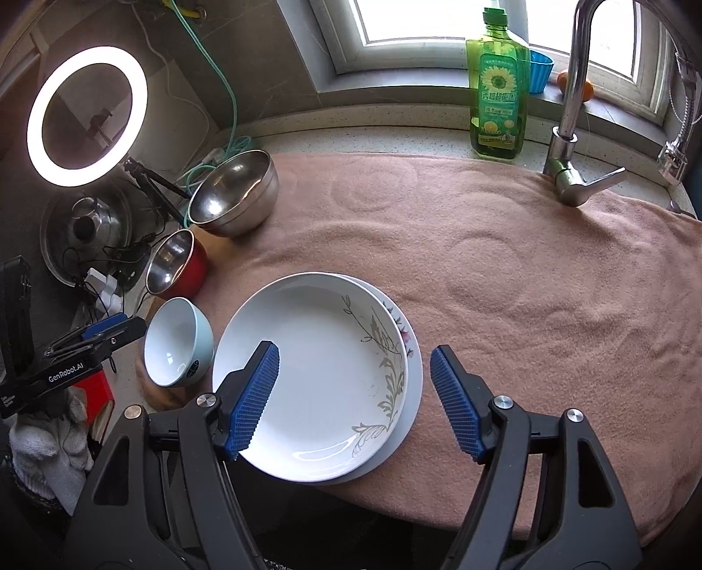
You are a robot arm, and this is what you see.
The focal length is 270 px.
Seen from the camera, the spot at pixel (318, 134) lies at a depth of 52 centimeters.
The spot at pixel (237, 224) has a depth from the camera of 32 centimeters.
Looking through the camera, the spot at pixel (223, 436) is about 6 centimeters away.
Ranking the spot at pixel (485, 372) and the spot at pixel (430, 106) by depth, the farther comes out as the spot at pixel (430, 106).
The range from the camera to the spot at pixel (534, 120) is 33 centimeters.
